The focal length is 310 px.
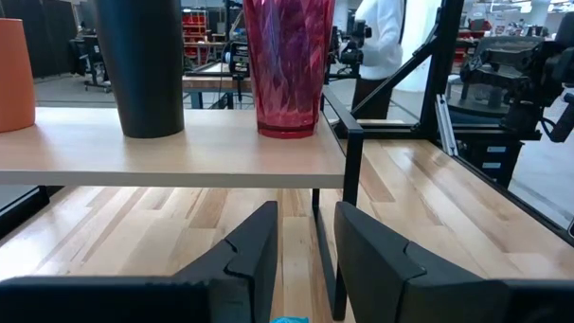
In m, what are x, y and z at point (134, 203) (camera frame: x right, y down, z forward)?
(-0.232, 0.063, 0.460)

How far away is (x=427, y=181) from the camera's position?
543 millimetres

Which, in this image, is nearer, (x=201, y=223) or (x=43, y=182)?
(x=43, y=182)

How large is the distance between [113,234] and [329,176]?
316mm

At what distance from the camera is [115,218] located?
0.421 metres

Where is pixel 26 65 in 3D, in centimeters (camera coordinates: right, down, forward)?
(-25.7, -9.4, 29.7)

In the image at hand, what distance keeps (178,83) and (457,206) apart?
16.84 inches

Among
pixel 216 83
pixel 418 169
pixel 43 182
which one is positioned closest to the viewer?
pixel 43 182

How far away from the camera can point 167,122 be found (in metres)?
0.292

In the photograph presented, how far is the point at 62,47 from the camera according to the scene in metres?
4.361

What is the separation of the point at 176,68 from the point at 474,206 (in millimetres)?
455

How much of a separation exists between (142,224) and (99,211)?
0.267 ft

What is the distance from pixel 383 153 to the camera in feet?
2.179

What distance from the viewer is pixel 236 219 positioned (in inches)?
16.85

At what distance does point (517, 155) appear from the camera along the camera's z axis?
0.768 metres

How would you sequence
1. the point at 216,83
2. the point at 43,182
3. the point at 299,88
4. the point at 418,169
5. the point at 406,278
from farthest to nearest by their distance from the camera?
the point at 216,83
the point at 418,169
the point at 299,88
the point at 43,182
the point at 406,278

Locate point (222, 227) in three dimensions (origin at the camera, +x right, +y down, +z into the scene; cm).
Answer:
(-8.7, 8.8, 40.8)

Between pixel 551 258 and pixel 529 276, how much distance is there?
0.187 feet

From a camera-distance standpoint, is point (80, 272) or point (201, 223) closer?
point (80, 272)

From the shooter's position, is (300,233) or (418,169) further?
(418,169)

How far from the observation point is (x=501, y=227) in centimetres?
41.6

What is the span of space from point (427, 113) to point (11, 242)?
0.794 m

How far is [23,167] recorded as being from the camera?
22.3 cm
